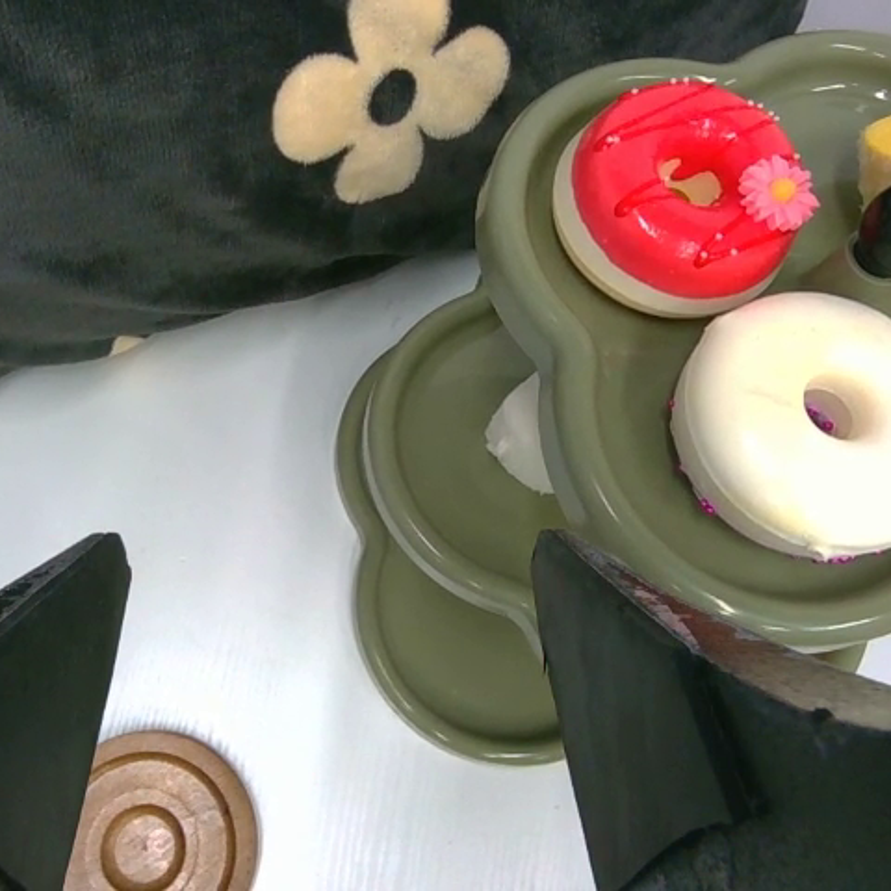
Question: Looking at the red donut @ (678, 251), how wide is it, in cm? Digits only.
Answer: 6.7

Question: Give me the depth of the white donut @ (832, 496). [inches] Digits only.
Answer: 7.3

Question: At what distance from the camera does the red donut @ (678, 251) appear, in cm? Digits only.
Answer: 20.5

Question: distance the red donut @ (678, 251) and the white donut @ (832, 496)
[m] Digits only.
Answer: 0.070

